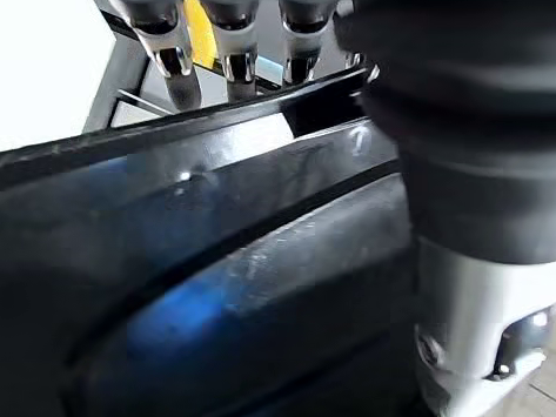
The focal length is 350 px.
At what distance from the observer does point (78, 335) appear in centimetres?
11.6

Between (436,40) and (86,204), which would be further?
(86,204)

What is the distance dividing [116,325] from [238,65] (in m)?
0.10

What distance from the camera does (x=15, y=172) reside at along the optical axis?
92mm

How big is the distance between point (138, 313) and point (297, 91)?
94 millimetres

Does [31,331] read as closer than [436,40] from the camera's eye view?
No

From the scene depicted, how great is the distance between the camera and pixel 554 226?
5.9 centimetres

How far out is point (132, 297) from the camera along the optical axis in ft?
0.40

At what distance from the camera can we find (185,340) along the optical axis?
12.7cm

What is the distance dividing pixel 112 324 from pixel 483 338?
0.11 meters

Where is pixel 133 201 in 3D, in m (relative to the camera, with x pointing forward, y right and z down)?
(0.112, -0.045, -0.002)

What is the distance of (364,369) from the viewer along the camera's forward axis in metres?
0.16

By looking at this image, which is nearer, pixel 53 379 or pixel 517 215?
pixel 517 215

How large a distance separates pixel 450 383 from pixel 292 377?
72 millimetres

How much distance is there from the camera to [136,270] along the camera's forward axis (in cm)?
12.1

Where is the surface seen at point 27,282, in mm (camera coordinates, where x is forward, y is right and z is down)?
(108, -74, 22)

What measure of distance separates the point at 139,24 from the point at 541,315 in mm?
127

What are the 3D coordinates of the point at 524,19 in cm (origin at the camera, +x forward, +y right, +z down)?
(4.4, 3.2, -2.4)

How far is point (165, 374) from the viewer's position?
0.13m

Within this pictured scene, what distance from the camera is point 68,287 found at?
0.372ft

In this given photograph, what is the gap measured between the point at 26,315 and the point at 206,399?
0.07 m
